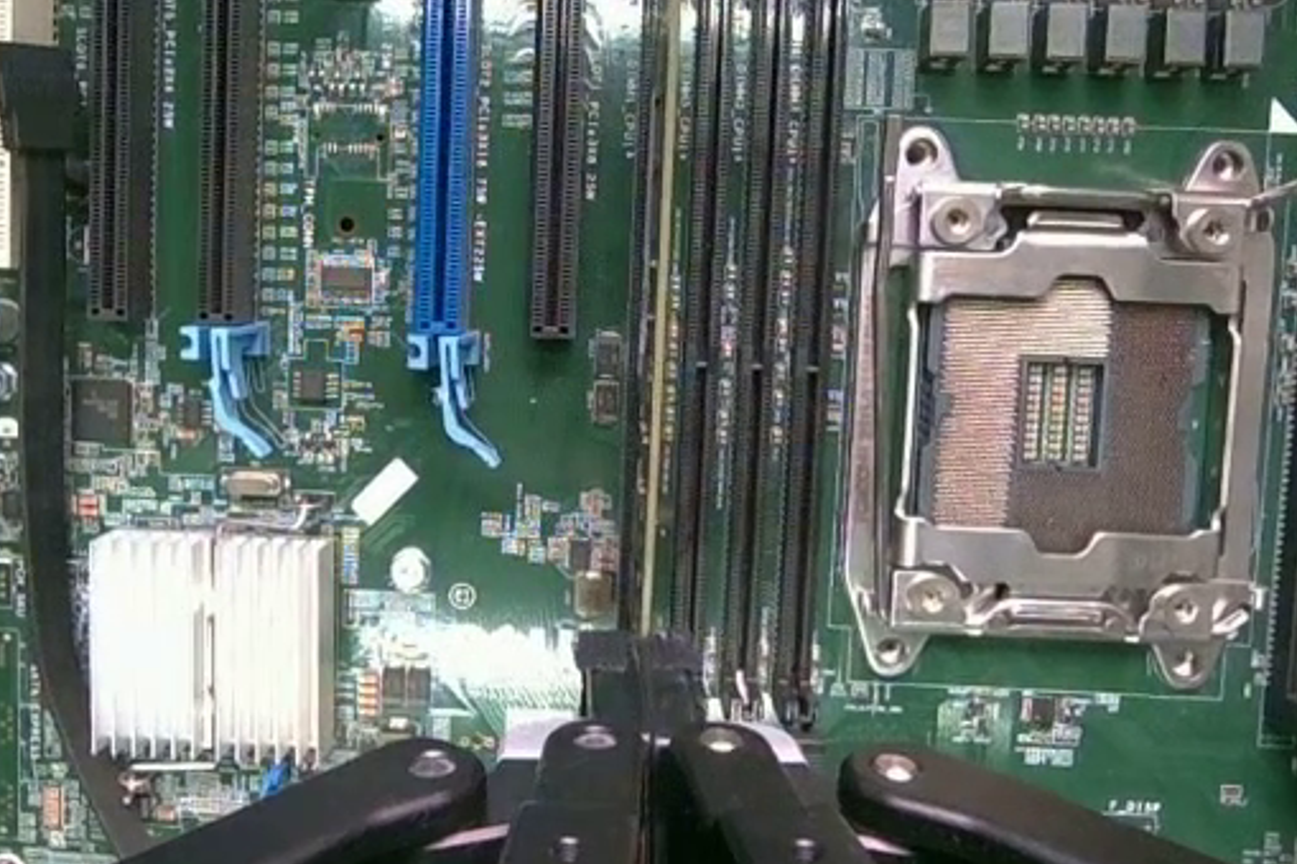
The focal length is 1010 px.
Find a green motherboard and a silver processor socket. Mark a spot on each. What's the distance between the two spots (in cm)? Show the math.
Green motherboard: pixel (388, 192), depth ~ 19.2 cm
Silver processor socket: pixel (1066, 403), depth ~ 18.8 cm
Gap across the image ~ 13.5 cm
Depth gap = 19.2 - 18.8 = 0.4 cm
Straight-line distance = sqrt(gap across the image**2 + depth gap**2) = sqrt(13.5**2 + 0.4**2) = 13.5 cm
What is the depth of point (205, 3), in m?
0.187
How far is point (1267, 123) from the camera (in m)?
0.186
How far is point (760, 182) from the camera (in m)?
0.188
